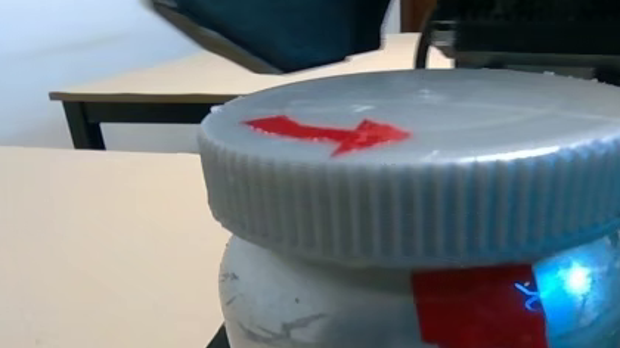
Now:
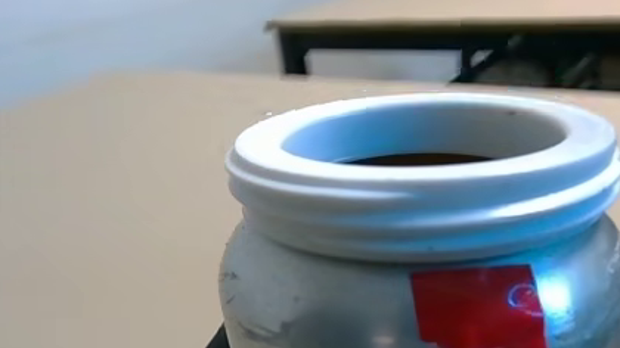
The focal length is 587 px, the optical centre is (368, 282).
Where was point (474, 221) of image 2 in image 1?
moved
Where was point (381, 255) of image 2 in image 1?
moved
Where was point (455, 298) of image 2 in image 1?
moved
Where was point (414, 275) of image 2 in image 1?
moved
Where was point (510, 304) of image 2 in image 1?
moved
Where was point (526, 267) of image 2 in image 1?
moved
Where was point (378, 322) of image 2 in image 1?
moved
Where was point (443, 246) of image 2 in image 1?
moved
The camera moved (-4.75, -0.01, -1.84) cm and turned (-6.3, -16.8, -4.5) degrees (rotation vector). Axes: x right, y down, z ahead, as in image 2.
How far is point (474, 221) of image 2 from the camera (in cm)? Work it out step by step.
In image 1: it moved, so can't triangulate
Depth ≈ 6.1 cm
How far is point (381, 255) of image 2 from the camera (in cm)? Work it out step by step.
In image 1: it moved, so can't triangulate
Depth ≈ 6.3 cm
